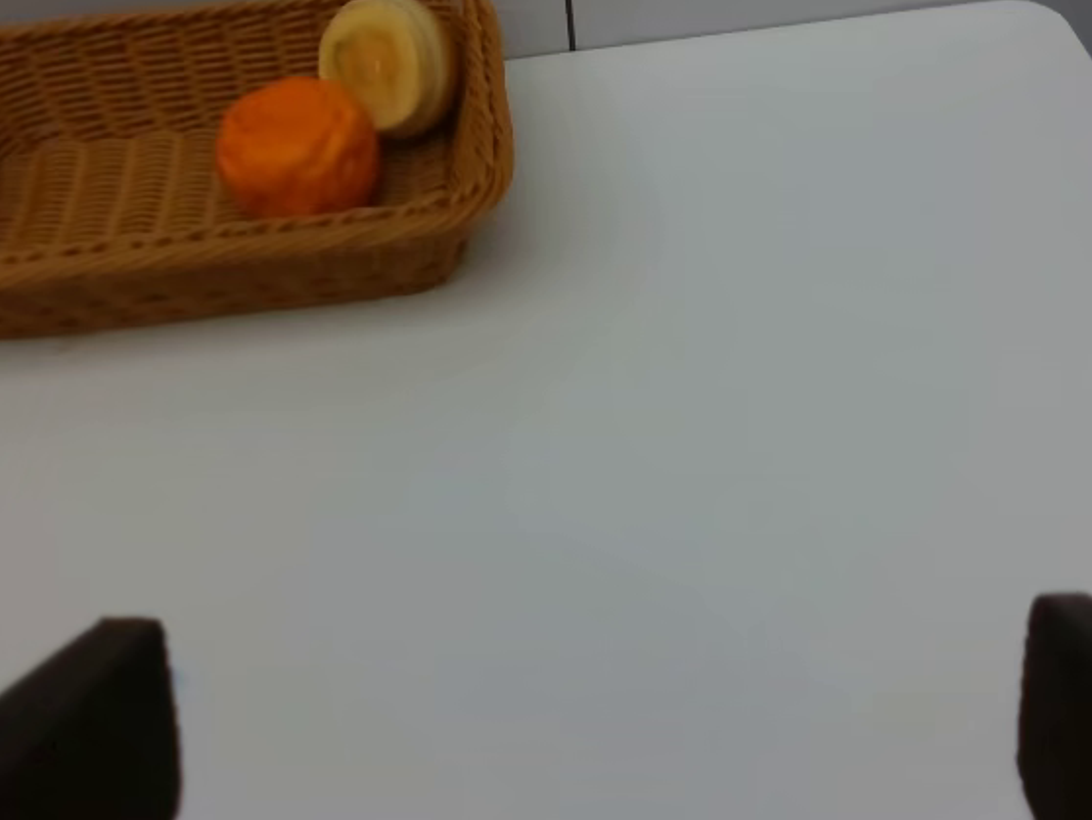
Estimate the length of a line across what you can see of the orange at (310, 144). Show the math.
Real size ≈ 7.3 cm
Opposite edges: (215, 154), (377, 138)
Size in pixels = √((377 − 215)² + (154 − 138)²) = 163 px
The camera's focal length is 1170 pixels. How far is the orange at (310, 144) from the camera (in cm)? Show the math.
Depth = focal length × real size / size in pixels = 1170 × 7.3 / 163 = 52.4 cm
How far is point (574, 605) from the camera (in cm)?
42.5
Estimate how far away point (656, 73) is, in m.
0.665
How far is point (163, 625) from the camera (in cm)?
43.4
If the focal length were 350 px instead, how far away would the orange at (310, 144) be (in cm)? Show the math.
Depth = focal length × real size / size in pixels = 350 × 7.3 / 163 = 15.7 cm
